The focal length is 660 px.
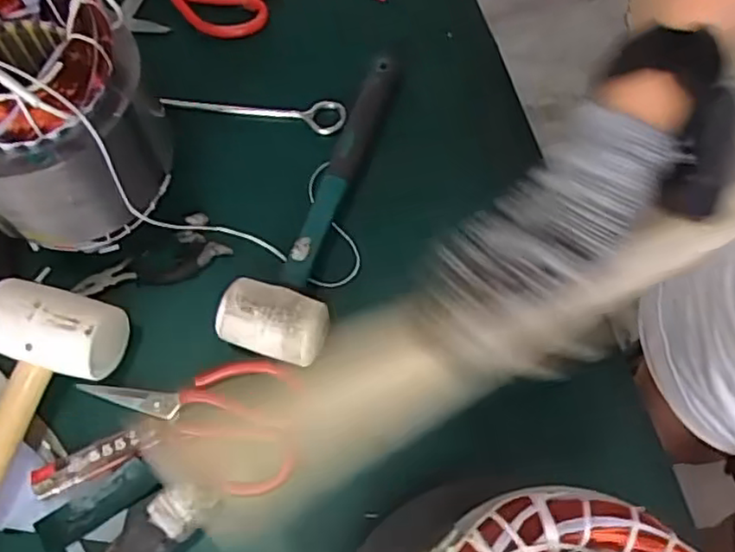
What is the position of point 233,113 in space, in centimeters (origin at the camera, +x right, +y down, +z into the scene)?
(-11.5, -13.8, 56.3)

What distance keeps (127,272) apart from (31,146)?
0.407 feet

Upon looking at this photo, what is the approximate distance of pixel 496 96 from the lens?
0.604 metres

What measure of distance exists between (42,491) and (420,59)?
1.458 ft

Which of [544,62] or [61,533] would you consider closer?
[61,533]

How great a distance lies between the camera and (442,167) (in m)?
0.618

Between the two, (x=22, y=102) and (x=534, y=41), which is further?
(x=534, y=41)

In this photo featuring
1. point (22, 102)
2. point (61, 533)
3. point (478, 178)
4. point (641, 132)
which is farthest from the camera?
point (478, 178)

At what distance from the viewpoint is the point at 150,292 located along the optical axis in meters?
0.499

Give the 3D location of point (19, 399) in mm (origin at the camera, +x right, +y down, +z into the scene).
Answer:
(-234, 83, 444)

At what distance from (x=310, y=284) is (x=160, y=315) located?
11.5 centimetres

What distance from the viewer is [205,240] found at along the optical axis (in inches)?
20.18

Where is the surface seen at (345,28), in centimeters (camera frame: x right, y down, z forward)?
(-1.9, -21.6, 57.7)

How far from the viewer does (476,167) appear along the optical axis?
2.030 ft

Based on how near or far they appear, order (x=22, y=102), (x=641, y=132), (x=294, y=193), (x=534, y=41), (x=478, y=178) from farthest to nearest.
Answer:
(x=534, y=41) → (x=478, y=178) → (x=294, y=193) → (x=22, y=102) → (x=641, y=132)

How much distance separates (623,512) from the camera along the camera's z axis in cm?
27.8

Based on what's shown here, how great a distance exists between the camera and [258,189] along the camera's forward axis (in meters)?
0.555

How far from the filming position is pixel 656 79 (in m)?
0.293

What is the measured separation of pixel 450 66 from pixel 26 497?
0.473 metres

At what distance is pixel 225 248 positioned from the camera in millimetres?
509

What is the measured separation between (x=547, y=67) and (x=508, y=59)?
11.2 cm

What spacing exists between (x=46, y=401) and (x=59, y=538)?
0.092m

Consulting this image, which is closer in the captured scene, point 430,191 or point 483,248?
point 483,248
